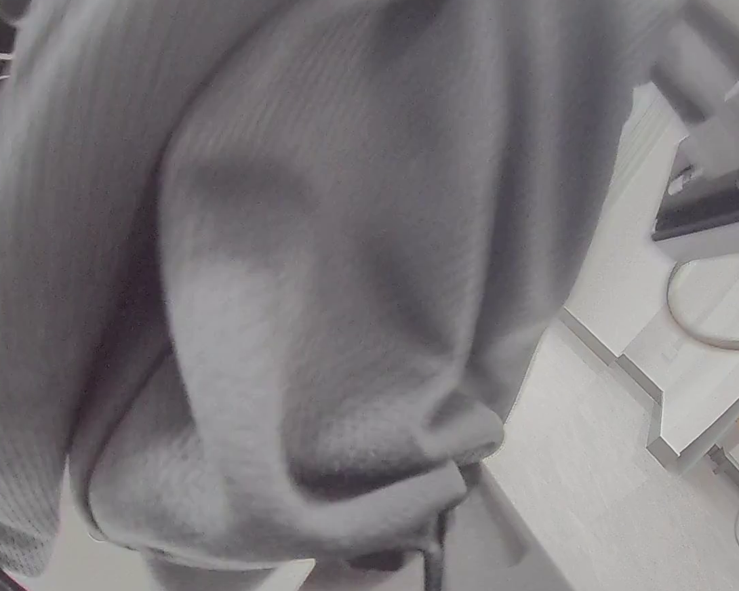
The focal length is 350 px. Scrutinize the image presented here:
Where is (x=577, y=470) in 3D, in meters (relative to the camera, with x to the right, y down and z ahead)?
(0.632, 0.577, 0.948)

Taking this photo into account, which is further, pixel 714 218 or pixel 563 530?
pixel 563 530

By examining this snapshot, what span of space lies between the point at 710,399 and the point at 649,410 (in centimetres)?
57.3

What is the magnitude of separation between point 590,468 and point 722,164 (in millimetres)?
1276

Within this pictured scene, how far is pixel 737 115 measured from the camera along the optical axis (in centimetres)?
5.1

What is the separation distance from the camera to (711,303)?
61.03 inches

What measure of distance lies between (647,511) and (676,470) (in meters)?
0.572

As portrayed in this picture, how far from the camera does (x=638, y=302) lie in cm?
184.4

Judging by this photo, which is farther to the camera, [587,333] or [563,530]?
[587,333]

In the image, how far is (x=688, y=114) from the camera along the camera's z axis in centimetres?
6.4

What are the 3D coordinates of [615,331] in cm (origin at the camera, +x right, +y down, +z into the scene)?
(157.6, 27.4, 195.9)

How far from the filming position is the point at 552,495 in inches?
31.72

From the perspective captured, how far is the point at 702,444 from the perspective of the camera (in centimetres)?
113.0

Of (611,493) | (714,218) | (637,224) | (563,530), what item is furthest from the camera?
(637,224)

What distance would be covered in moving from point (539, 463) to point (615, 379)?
1.416 m

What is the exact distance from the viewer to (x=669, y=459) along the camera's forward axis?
1225mm

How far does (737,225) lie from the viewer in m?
0.065

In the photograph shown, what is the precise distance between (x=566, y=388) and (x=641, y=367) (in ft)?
3.826

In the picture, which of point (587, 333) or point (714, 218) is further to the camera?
point (587, 333)

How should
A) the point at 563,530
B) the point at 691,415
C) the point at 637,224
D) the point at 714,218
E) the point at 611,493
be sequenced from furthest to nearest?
the point at 637,224, the point at 691,415, the point at 611,493, the point at 563,530, the point at 714,218

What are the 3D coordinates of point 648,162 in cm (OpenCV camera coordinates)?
(179.5, -82.7, 173.6)

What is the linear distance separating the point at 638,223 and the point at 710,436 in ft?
4.441

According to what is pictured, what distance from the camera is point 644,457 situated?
1223 millimetres
